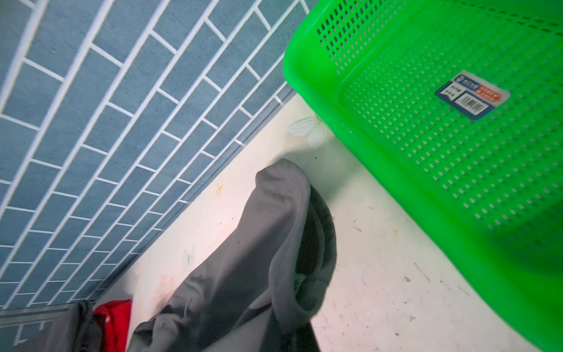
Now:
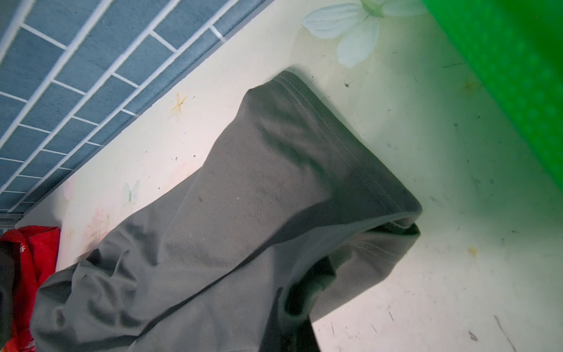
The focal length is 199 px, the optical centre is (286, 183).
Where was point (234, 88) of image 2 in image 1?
[251, 171]
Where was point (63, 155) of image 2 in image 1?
[136, 242]
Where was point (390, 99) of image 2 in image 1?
[338, 161]
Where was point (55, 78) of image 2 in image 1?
[145, 189]
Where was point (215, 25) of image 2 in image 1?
[237, 138]
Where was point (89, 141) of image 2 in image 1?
[154, 227]
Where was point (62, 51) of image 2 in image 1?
[153, 173]
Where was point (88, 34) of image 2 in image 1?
[169, 161]
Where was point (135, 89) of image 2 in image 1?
[189, 185]
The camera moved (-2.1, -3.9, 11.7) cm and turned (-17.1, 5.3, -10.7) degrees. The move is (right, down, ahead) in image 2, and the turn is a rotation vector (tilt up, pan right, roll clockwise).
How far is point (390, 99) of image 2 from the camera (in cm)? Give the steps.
Same point in image 1: (338, 161)
Lens distortion: small
Corrected for the turn = (338, 161) rotated by (17.1, -5.3, 10.7) degrees = (331, 108)
Parallax in x = 331 − 390 = -59 px
Pixels from centre = 331 − 286 = 45 px
Depth = (focal length × move right − pixels from centre × move ahead) / parallax = (199 × (-2.1) − 45 × 11.7) / (-59) = (-417.9 − 526.5) / (-59) = -944.4 / (-59) = 16.0 cm
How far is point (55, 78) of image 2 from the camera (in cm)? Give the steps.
Same point in image 1: (145, 189)
Lens distortion: small, but non-square pixels can throw off triangulation
Depth by eye ≈ 27.6 cm
